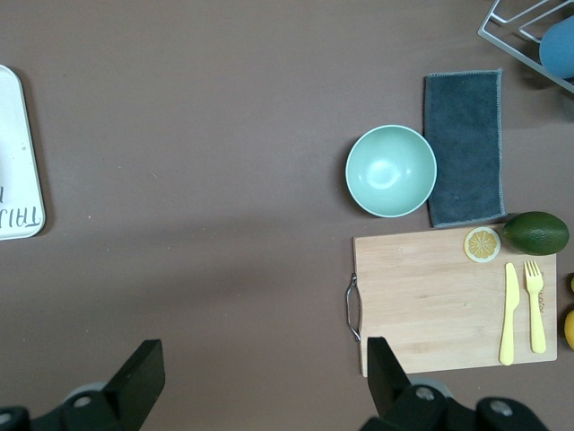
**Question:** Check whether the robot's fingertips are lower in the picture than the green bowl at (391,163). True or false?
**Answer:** true

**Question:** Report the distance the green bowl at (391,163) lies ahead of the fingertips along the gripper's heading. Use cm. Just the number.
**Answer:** 38.8

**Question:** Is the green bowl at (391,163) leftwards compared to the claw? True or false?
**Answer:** false

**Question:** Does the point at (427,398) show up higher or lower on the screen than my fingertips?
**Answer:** lower

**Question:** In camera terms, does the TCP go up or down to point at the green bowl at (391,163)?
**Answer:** up

